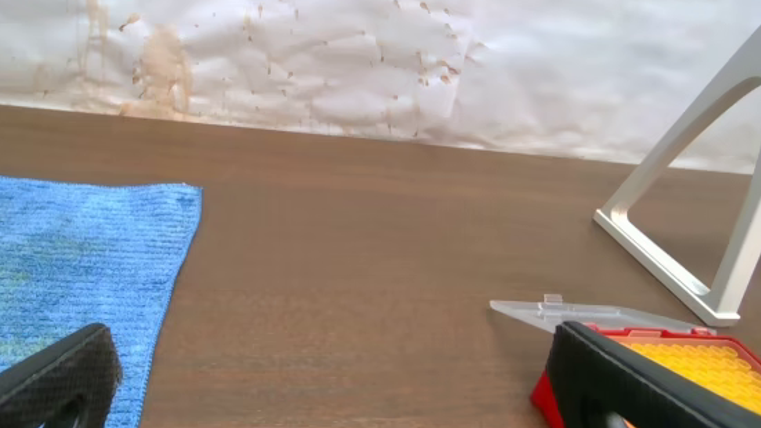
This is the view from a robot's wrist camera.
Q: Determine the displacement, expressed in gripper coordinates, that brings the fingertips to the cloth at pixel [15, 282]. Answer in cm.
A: Left 22.7 cm, down 12.7 cm and forward 16.5 cm
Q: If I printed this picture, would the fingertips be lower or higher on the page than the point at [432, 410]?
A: Higher
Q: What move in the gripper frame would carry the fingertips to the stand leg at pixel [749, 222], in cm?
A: Right 33.2 cm, down 11.5 cm and forward 26.2 cm
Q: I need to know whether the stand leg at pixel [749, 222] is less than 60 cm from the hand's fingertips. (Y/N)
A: Y
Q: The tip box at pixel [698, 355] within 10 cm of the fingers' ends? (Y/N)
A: N
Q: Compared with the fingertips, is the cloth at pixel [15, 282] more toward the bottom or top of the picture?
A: Top
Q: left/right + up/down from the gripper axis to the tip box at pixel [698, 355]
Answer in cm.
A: Right 22.3 cm and down 14.2 cm
